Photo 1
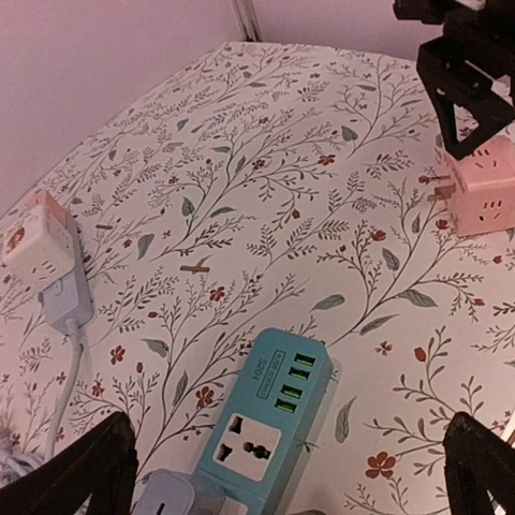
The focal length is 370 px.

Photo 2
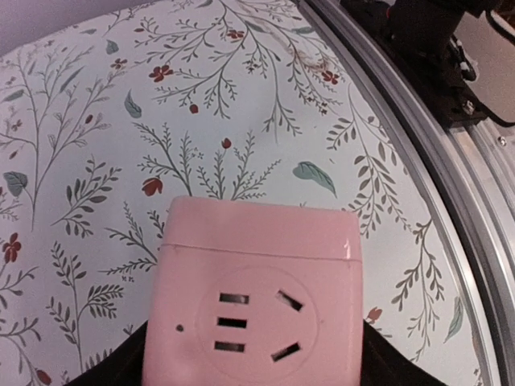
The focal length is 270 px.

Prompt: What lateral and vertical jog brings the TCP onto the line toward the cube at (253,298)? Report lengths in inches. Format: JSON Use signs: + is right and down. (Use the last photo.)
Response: {"right_in": 0.0, "down_in": -1.4}

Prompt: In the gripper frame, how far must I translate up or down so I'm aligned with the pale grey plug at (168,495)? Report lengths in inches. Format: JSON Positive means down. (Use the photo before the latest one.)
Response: {"down_in": 3.2}

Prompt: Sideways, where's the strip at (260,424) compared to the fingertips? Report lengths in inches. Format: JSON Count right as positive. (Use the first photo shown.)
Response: {"right_in": -0.7}

